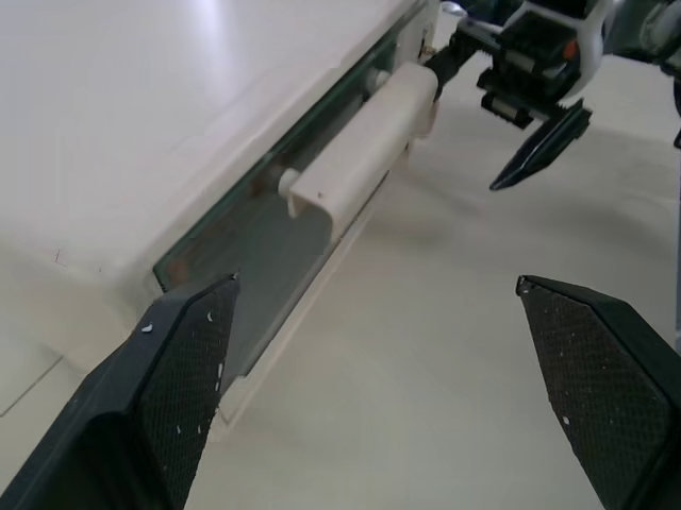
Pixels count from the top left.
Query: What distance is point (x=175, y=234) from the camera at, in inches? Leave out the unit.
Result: 5
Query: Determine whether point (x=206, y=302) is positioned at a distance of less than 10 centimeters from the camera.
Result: yes
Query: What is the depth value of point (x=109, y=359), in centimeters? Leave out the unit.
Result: 6
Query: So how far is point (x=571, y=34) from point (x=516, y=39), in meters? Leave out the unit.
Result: 0.03
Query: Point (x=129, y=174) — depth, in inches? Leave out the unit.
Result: 6
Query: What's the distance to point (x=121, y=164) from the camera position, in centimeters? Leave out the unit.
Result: 14
